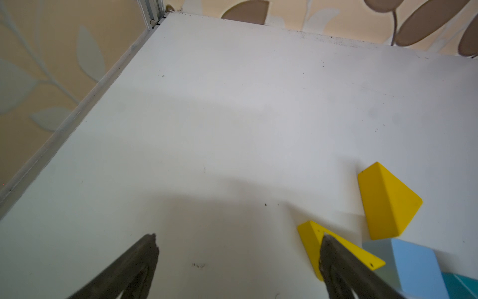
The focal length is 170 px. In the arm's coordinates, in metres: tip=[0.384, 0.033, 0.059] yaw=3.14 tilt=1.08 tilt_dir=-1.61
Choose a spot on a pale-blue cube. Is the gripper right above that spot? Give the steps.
Pale-blue cube: at (414, 263)
Where the gripper would land: (234, 252)
Offset right in the picture ≈ 0.121 m
Offset up in the picture ≈ -0.009 m
Picture right, in the arm's axes = (cos(yaw), sin(yaw)) = (cos(3.14), sin(3.14)) = (-1.000, 0.002)
Picture up, in the arm's axes = (-sin(yaw), cos(yaw)) = (-0.002, -1.000)
Move = offset right × picture right + offset up × picture up = 0.121 × (-1.000, 0.002) + (-0.009) × (-0.002, -1.000) = (-0.121, 0.009) m
Target = tip + move = (0.384, 0.033) + (-0.121, 0.009) = (0.263, 0.042) m
Length of the move = √((-0.121)² + 0.009²) = 0.121 m
Lined up (within 0.02 m)? 0.121 ≥ 0.02, so no
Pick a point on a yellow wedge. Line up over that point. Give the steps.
Yellow wedge: at (309, 238)
Where the gripper would land: (234, 252)
Offset right in the picture ≈ 0.058 m
Offset up in the picture ≈ 0.007 m
Picture right, in the arm's axes = (cos(yaw), sin(yaw)) = (cos(3.14), sin(3.14)) = (-1.000, 0.002)
Picture up, in the arm's axes = (-sin(yaw), cos(yaw)) = (-0.002, -1.000)
Move = offset right × picture right + offset up × picture up = 0.058 × (-1.000, 0.002) + 0.007 × (-0.002, -1.000) = (-0.058, -0.007) m
Target = tip + move = (0.384, 0.033) + (-0.058, -0.007) = (0.326, 0.026) m
Length of the move = √((-0.058)² + (-0.007)²) = 0.058 m
Lined up already (within 0.02 m)? 0.058 ≥ 0.02, so no
